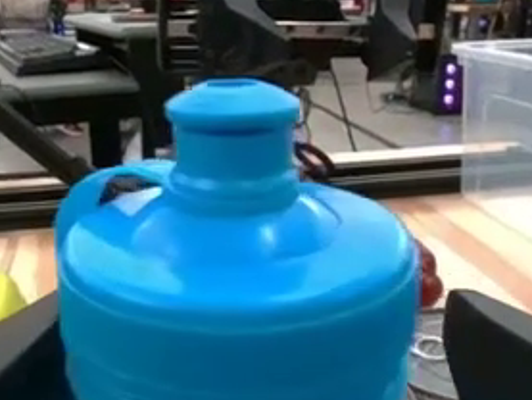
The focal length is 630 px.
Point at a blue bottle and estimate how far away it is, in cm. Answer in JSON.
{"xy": [237, 339], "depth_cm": 6.4}
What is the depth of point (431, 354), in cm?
31.5
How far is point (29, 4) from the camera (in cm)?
375.2
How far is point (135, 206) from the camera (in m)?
0.083
